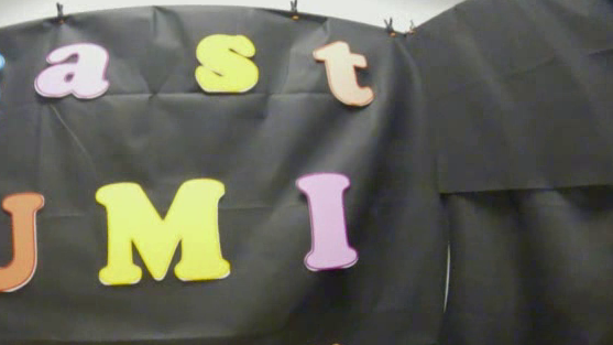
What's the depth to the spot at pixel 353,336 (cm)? 103.4 cm or so.
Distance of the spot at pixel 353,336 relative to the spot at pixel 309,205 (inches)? Somewhere around 19.5 in.
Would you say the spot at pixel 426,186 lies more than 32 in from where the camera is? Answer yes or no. yes
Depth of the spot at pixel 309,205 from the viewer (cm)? Around 108.8 cm.
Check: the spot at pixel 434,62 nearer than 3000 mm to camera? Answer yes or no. yes
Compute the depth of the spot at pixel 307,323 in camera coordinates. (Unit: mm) Estimated at 986 mm.
